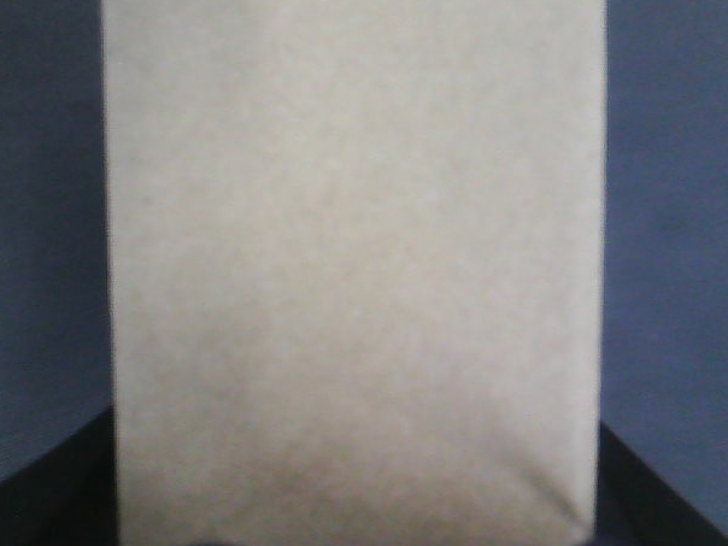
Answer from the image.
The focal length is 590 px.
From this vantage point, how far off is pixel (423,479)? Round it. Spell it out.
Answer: eight centimetres
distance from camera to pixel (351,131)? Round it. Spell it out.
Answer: seven centimetres
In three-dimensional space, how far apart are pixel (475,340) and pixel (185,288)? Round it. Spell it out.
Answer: four centimetres
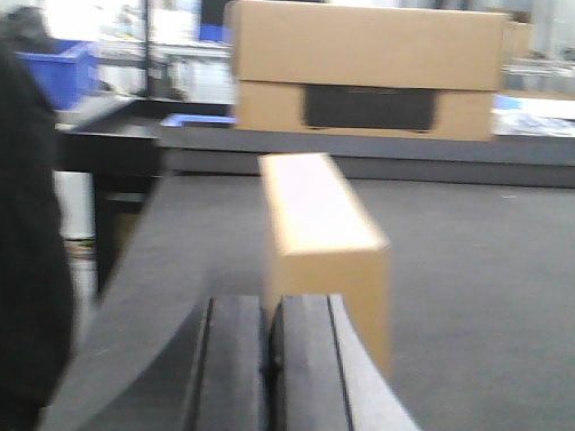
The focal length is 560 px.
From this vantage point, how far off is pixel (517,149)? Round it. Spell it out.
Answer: one hundred one centimetres
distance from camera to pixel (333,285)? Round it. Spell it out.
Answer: thirty centimetres
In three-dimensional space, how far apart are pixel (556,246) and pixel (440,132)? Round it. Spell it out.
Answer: thirty-four centimetres
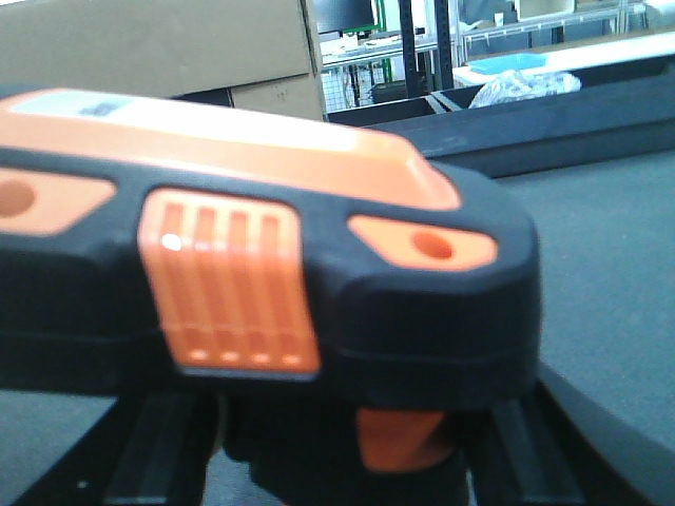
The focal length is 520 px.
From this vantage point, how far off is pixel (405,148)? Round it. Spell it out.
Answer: nine centimetres
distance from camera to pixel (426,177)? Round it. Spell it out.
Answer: eight centimetres
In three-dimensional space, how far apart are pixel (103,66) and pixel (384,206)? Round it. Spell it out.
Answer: sixty-nine centimetres
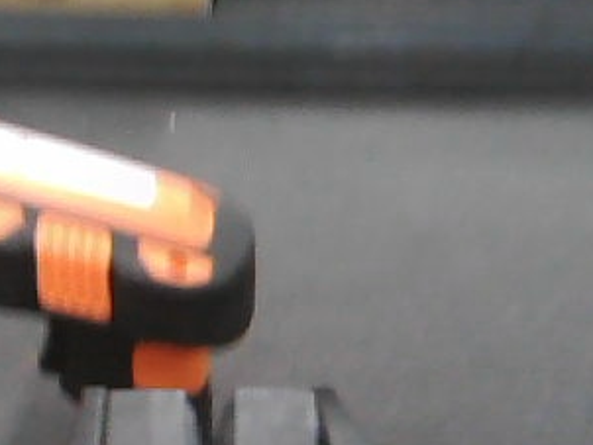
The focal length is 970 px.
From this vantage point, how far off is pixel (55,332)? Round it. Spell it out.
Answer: thirty-one centimetres
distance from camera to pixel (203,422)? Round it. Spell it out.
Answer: twelve centimetres
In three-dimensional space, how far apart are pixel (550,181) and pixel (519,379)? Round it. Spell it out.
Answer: twenty-four centimetres
